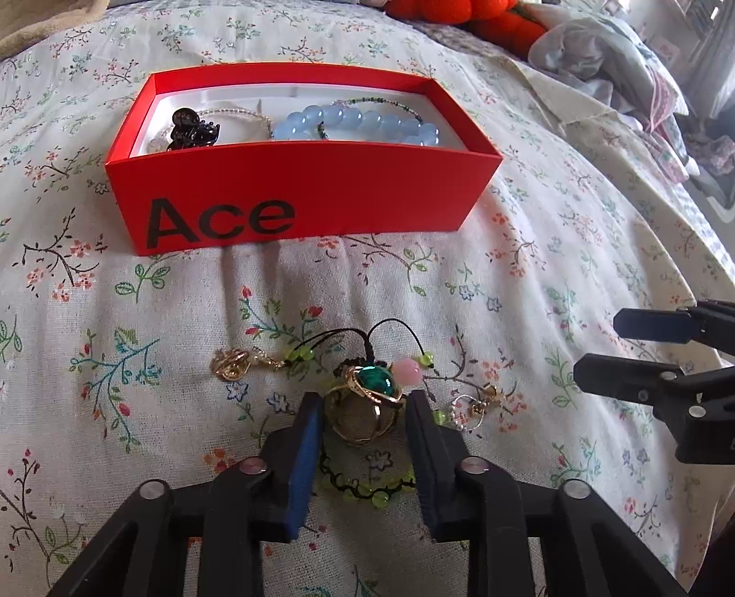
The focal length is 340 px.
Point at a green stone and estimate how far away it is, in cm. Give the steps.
Pixel: (373, 378)
Opposite edges: (357, 372), (395, 385)
Size in the image = sqrt((395 - 357)^2 + (385 - 372)^2) = 40 px
Physical size: about 1.4 cm
Depth = focal length * physical size / size in the image = 340 * 1.4 / 40 = 11.9 cm
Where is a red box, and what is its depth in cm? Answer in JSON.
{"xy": [215, 195], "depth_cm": 12.5}
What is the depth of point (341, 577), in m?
0.092
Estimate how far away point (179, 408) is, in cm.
11.1
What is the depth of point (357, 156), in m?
0.129
